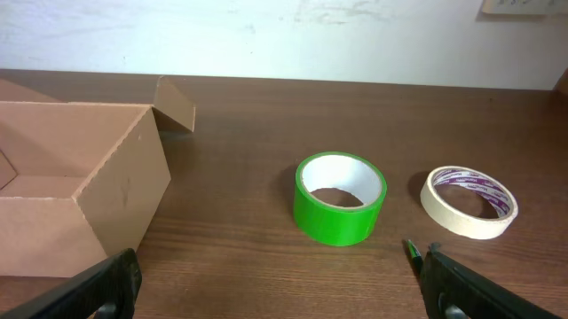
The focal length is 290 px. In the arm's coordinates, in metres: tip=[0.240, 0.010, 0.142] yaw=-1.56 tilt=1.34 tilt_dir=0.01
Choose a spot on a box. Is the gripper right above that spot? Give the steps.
Box: at (56, 225)
Going straight down, the gripper lands: below the image
Offset right in the image ≈ -0.157 m
Offset up in the image ≈ 0.075 m
Image right, in the arm's axes = (cos(yaw), sin(yaw)) = (cos(-1.56), sin(-1.56)) = (0.011, -1.000)
Image up, in the arm's axes = (-sin(yaw), cos(yaw)) = (1.000, 0.011)
Move = offset right × image right + offset up × image up = -0.157 × (0.011, -1.000) + 0.075 × (1.000, 0.011) = (0.073, 0.158) m
Goal = tip + move = (0.240, 0.010) + (0.073, 0.158) = (0.313, 0.168) m
Distance to move = √(0.073² + 0.158²) = 0.174 m
Lined up (within 0.02 m)? 0.174 ≥ 0.02, so no
